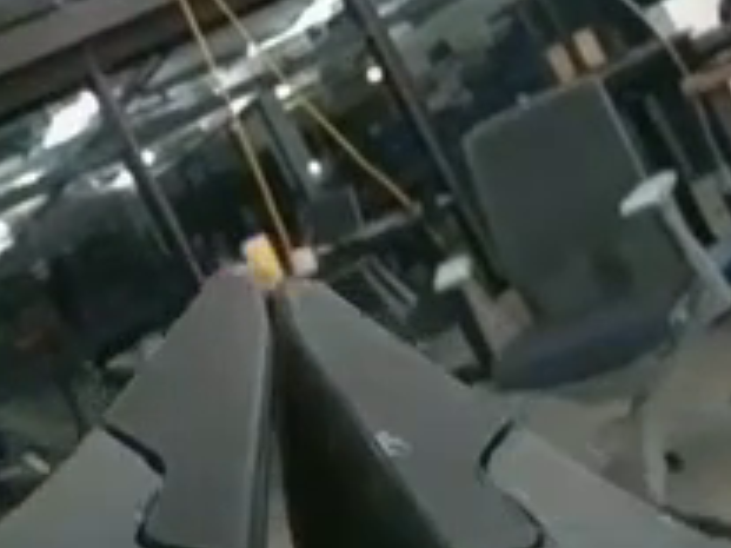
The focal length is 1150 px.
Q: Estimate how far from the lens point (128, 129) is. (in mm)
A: Roughly 4637 millimeters.
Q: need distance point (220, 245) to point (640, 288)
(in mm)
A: Around 1925 millimeters.
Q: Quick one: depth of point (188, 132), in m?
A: Maybe 4.688 meters.
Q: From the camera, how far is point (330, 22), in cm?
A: Approximately 480.5 centimeters.
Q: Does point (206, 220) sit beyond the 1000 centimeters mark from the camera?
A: no
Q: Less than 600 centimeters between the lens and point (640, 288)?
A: yes
